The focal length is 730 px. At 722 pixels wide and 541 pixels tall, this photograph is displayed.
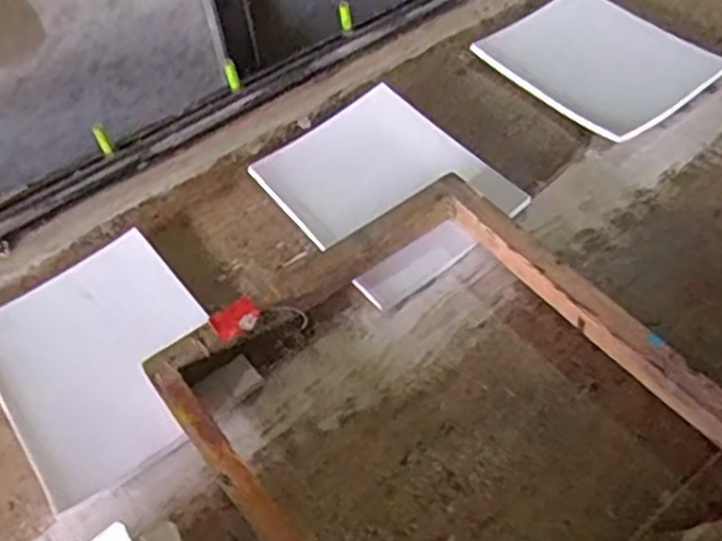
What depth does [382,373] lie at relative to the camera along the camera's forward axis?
744 mm

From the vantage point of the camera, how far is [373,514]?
0.657 m

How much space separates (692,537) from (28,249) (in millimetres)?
764

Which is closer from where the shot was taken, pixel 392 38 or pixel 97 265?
pixel 97 265

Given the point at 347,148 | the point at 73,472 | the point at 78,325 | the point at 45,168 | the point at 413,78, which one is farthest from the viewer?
the point at 45,168

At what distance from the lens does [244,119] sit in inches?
39.04

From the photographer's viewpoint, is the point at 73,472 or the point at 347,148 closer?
the point at 73,472

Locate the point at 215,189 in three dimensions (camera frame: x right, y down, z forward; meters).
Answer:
(-0.182, -0.101, 0.920)

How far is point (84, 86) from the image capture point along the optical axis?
119.9cm

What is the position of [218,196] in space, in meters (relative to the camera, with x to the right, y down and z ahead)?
(-0.176, -0.092, 0.912)

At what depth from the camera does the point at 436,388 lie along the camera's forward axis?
2.380ft

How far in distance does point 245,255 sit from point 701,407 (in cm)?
50.3

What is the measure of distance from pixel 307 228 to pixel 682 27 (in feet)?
2.065

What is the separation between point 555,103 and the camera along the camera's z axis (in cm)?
94.1

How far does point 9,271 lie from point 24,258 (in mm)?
22

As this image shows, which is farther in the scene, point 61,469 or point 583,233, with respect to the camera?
point 583,233

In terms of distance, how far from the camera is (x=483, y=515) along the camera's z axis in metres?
0.650

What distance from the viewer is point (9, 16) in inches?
41.98

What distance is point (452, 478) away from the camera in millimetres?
672

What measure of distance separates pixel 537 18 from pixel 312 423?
2.414ft

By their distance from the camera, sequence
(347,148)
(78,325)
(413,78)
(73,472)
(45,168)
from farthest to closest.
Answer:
1. (45,168)
2. (413,78)
3. (347,148)
4. (78,325)
5. (73,472)

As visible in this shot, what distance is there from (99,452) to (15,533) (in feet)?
0.319

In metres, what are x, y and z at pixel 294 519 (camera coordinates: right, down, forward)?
(-0.059, 0.222, 0.656)
